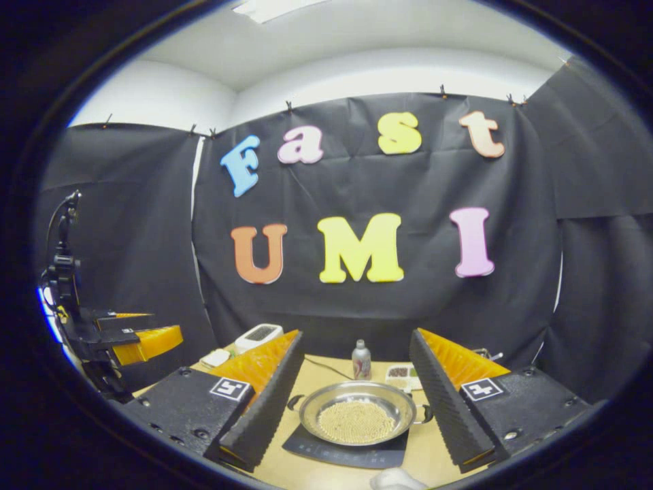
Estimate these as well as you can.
- depth of the spot at (231,233): 109 cm
- the spot at (345,271) vs the spot at (239,279) nearer: The spot at (345,271)
- the spot at (303,98) depth value: 114 cm
- viewer distance to the spot at (245,214): 107 cm
- distance from the spot at (303,98) to the spot at (476,373): 161 cm
- which nearer the spot at (443,265) vs the spot at (476,373): The spot at (476,373)
- the spot at (239,279) / the spot at (245,214) distance: 38 cm
